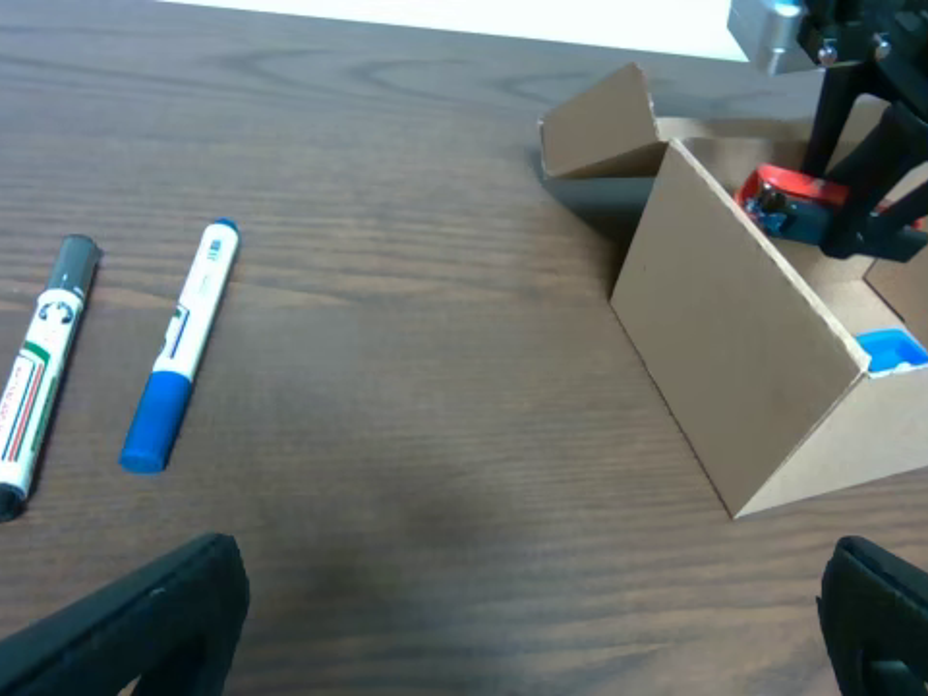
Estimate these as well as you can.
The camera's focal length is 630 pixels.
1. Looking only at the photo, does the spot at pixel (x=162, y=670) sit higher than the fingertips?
No.
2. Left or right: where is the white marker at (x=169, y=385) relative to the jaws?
Left.
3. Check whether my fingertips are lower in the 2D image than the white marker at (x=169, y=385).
Yes.
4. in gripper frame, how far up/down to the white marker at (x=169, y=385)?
47 mm down.
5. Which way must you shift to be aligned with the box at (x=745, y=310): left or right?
Right.
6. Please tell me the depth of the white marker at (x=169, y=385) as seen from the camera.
242 mm.
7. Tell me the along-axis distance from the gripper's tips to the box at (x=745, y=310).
148 mm.
